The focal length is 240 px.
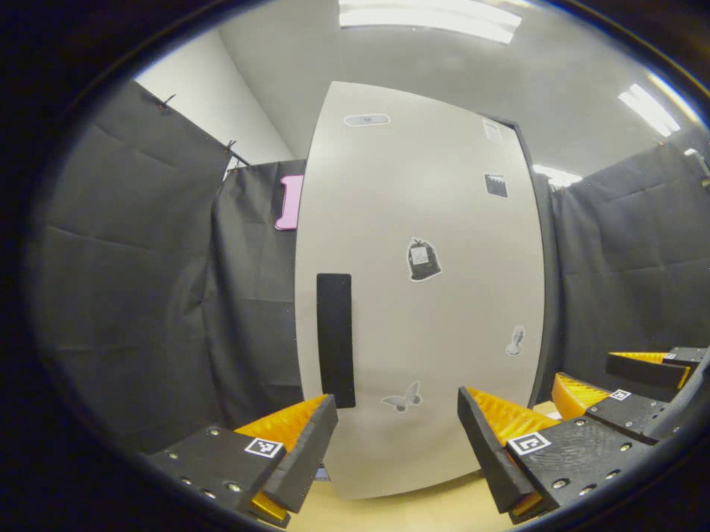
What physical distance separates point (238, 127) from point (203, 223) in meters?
1.416

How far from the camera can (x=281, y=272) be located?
37.51 inches

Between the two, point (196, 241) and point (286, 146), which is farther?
point (286, 146)

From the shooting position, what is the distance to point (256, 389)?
816 mm

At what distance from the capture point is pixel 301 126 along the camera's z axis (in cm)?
218.5

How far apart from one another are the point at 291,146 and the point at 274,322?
8.602 feet

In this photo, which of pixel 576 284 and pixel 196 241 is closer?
pixel 576 284

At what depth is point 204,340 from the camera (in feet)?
2.699

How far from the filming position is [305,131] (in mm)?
2287

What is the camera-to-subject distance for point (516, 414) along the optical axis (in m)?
0.081

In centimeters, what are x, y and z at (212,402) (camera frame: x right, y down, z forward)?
(-64.7, 65.5, 73.2)

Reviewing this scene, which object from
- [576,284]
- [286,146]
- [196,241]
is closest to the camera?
[576,284]

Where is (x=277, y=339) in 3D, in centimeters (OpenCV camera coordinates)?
(-31.3, 32.5, 87.2)

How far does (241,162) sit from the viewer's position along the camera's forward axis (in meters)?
1.244

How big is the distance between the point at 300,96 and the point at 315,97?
0.471ft

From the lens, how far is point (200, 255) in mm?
905

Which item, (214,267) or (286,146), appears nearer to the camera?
(214,267)

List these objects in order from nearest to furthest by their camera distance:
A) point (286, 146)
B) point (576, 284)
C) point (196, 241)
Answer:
1. point (576, 284)
2. point (196, 241)
3. point (286, 146)

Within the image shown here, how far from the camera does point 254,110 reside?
1776 millimetres

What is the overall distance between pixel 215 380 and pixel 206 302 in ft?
1.267

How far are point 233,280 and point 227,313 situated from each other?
15.8 cm

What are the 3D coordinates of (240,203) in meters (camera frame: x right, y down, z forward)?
(-0.569, -0.345, 1.039)

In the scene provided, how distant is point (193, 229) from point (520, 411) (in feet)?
3.797
